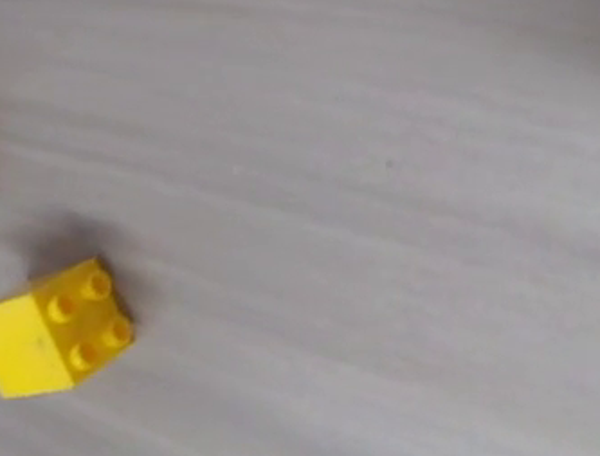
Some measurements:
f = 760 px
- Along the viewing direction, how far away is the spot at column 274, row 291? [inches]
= 8.4
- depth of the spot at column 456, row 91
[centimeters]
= 17.2
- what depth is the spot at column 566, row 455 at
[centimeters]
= 18.7
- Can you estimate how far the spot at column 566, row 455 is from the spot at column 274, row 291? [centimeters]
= 9.5
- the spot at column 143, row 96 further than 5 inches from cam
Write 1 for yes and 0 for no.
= 1
